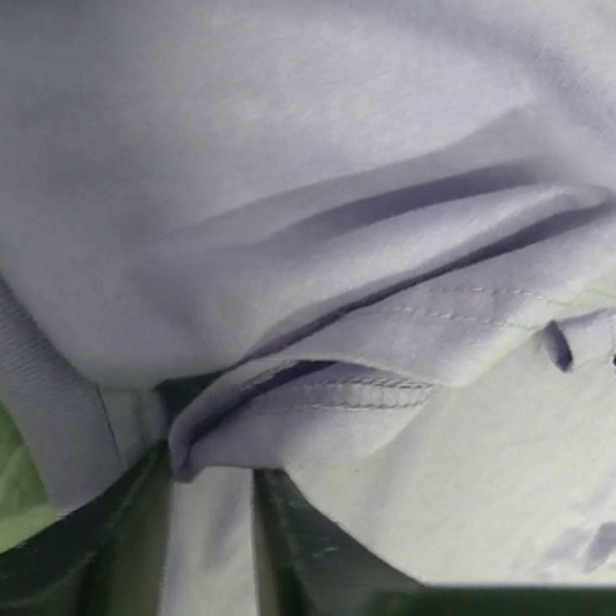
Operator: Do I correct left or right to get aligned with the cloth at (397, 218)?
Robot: right
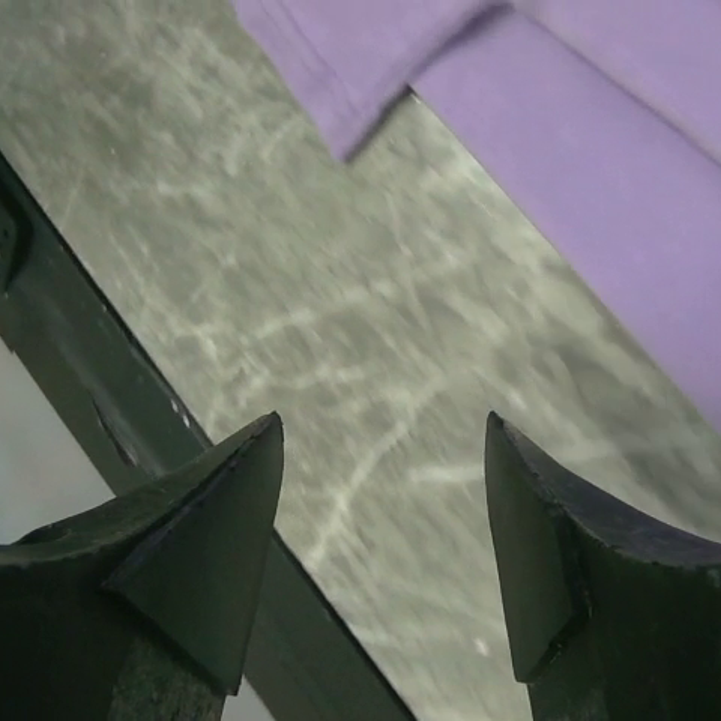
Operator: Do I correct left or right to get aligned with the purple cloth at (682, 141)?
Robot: right
